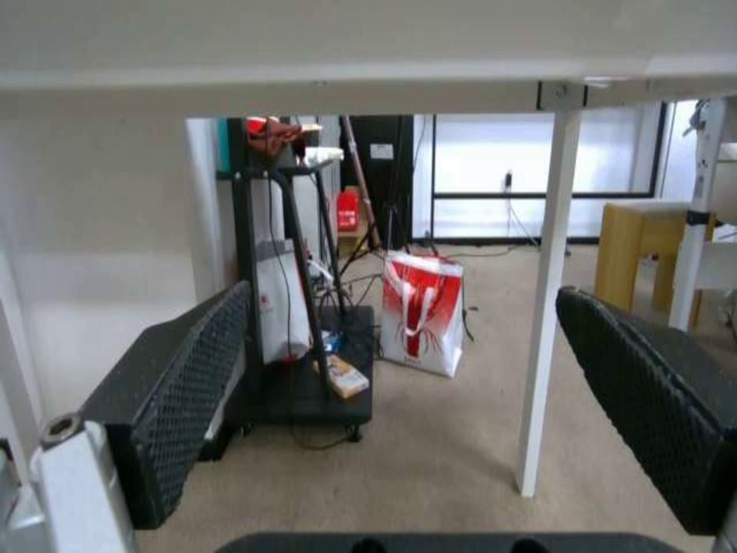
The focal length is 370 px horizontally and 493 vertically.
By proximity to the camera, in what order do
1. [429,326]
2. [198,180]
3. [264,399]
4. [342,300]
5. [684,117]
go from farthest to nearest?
[684,117]
[342,300]
[429,326]
[264,399]
[198,180]

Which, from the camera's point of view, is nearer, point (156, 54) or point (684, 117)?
point (156, 54)

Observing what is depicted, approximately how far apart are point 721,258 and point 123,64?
1.634 metres

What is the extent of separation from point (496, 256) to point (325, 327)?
64.81 inches

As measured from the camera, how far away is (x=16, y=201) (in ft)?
2.897

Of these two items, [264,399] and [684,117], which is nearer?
[264,399]

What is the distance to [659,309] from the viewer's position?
6.065 feet

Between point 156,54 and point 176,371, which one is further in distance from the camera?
point 156,54

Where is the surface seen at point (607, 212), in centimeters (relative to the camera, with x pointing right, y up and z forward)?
(112.9, 24.3, 178.4)

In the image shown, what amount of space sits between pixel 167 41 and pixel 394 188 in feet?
8.663

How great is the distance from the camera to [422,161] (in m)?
2.895

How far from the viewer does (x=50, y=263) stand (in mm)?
917

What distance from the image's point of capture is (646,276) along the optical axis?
7.459ft

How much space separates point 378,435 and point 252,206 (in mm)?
630

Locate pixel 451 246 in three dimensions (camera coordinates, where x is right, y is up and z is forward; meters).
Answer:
(0.641, 0.201, 2.993)

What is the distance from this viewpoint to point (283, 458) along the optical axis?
1.029 meters

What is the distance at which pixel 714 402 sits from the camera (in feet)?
0.237

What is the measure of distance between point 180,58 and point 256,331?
0.876 metres

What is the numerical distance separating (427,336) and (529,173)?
2053mm

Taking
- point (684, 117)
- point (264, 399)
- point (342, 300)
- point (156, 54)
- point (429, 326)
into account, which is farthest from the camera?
point (684, 117)

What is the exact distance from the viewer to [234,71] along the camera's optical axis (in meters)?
0.273

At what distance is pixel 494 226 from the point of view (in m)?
2.998

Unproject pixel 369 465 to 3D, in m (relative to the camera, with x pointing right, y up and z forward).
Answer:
(-0.004, -0.375, 1.012)
